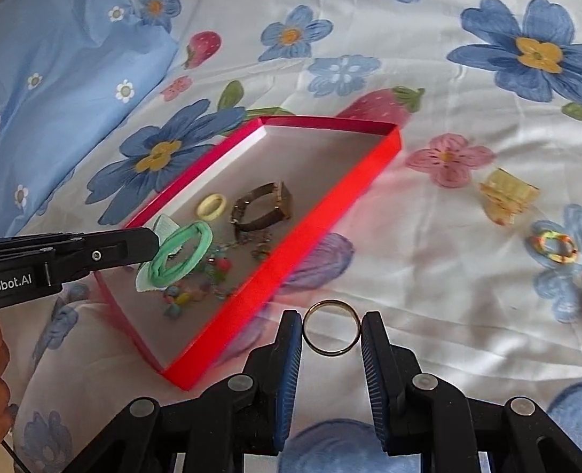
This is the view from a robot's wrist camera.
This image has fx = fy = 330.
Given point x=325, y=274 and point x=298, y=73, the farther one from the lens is point x=298, y=73.
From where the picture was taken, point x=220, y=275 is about 26 centimetres away.
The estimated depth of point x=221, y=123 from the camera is 47 centimetres.
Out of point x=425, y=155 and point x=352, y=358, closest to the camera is point x=352, y=358.
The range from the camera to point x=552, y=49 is 32 centimetres.
